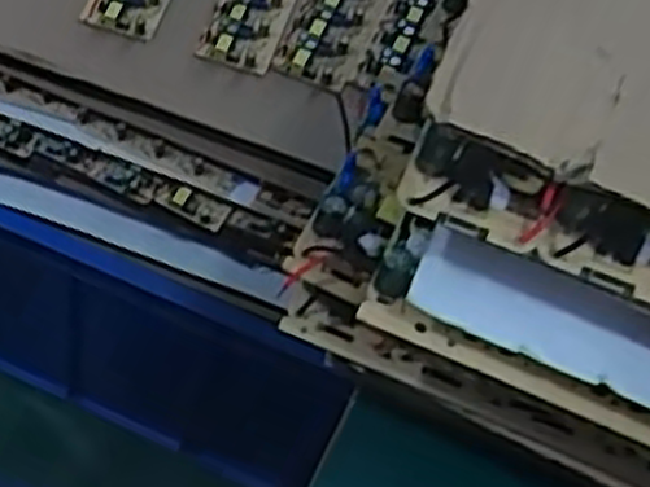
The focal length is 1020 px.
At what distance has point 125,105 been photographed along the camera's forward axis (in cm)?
80.0

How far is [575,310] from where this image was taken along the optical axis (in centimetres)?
27.9

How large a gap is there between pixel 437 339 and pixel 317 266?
46 millimetres

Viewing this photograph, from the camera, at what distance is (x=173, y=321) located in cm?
87.1

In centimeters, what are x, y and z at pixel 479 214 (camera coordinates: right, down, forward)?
(3.5, -0.7, 25.5)

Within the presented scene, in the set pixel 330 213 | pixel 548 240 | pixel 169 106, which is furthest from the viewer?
pixel 169 106

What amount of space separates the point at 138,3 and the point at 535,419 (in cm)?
59.3

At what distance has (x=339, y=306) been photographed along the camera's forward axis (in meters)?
0.324

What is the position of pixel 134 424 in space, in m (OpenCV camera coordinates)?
(-0.216, 0.207, 1.142)

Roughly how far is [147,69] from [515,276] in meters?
0.579

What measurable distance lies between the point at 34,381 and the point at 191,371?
0.302 m

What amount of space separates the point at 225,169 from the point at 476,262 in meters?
0.542

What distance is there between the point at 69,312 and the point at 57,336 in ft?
0.200

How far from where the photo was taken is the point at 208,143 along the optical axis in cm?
80.0

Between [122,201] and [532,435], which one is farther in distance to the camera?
[122,201]

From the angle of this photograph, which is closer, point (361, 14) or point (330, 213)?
point (330, 213)

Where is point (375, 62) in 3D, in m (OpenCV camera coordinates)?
(0.037, -0.144, 0.844)

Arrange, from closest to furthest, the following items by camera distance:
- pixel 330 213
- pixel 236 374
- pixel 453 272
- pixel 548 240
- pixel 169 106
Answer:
pixel 548 240 < pixel 453 272 < pixel 330 213 < pixel 169 106 < pixel 236 374

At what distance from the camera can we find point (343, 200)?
1.040ft

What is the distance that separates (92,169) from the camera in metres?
0.824

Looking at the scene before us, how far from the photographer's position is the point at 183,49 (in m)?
0.811

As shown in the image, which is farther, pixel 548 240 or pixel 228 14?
pixel 228 14

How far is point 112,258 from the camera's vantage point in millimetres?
848
